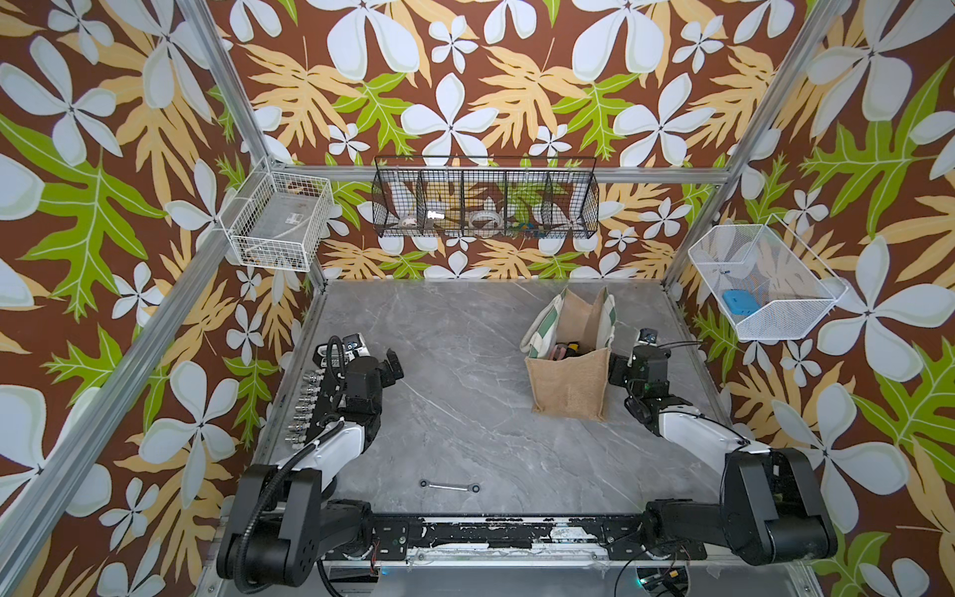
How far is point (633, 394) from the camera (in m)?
0.72
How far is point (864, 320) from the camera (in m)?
0.62
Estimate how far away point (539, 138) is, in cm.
88.7
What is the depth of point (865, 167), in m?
0.62
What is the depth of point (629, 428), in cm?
91.3
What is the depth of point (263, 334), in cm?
94.1
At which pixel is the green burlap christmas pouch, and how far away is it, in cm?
(577, 388), 86.8 cm
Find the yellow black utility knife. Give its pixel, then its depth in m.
(572, 349), 1.019 m
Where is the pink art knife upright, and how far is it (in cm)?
(559, 352), 99.7 cm
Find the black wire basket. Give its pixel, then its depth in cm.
(464, 196), 98.1 cm
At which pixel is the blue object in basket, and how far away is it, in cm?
(741, 302), 81.5 cm
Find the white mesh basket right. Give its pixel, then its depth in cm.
(793, 289), 76.7 cm
